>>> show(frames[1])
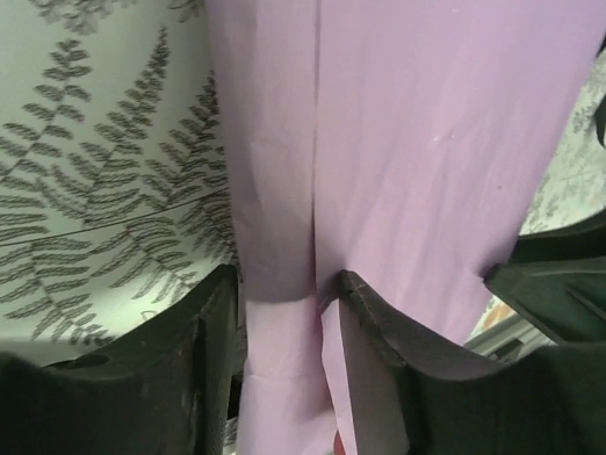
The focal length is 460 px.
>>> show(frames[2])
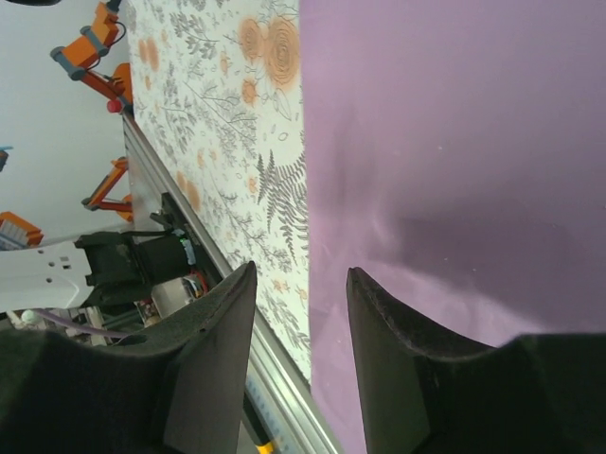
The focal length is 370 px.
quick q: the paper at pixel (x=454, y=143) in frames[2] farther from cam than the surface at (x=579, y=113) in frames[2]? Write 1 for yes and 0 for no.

1

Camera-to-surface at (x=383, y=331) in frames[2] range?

Roughly 82 mm.

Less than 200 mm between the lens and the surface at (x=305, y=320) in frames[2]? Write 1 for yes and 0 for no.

0

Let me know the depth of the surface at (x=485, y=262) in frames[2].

Around 172 mm.

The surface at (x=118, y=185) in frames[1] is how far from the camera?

Close to 122 mm.

